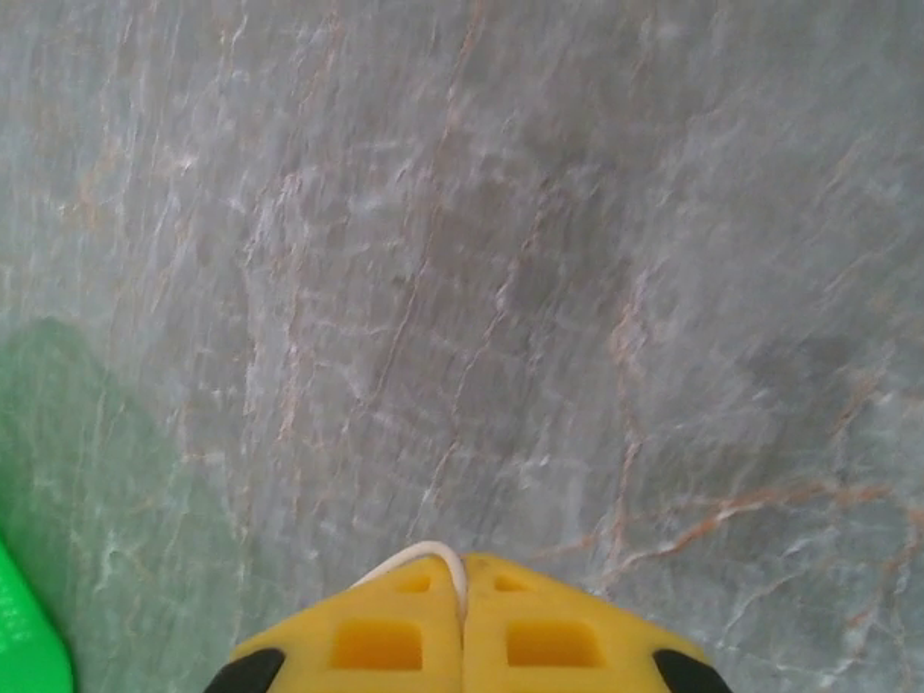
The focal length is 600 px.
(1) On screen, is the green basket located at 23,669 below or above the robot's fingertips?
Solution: below
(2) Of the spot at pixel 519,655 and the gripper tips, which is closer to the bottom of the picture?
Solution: the spot at pixel 519,655
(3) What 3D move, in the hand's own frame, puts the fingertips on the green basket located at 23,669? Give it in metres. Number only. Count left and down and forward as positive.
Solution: 0.20, 0.17, 0.11
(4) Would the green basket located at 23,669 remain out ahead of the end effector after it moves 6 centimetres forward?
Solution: yes
